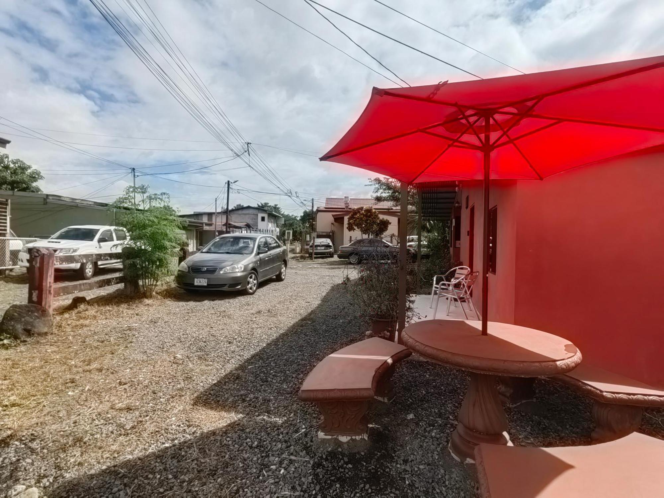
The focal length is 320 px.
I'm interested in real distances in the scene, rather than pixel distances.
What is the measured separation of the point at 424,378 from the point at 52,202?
17.5m

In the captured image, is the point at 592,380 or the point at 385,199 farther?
the point at 385,199

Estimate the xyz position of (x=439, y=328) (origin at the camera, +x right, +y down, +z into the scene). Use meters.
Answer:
(0.80, 0.60, 2.41)

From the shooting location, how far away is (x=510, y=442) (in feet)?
7.41

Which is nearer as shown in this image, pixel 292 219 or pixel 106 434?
pixel 106 434

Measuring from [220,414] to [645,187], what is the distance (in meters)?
4.18

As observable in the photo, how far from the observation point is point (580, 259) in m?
3.08

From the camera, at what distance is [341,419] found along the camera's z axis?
223cm

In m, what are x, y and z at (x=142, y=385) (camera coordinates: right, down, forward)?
(-1.89, 1.36, 3.19)

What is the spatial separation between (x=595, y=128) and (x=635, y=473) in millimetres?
2113

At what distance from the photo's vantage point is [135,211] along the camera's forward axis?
648cm

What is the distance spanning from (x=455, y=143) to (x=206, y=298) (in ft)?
20.8

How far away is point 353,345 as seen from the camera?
3.04 m

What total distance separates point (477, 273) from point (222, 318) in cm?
455

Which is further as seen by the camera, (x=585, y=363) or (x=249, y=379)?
(x=249, y=379)

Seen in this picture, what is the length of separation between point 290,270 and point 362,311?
33.4 ft

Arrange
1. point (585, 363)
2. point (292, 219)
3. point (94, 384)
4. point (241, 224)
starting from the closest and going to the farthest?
1. point (585, 363)
2. point (94, 384)
3. point (241, 224)
4. point (292, 219)

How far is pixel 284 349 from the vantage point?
4.27 m

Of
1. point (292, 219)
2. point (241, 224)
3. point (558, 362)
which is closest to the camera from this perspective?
point (558, 362)

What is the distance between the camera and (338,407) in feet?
7.25

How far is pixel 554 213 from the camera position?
3186 mm

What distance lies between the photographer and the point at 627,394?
2072mm

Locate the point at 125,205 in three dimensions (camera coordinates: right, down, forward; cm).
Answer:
(-416, -89, 647)
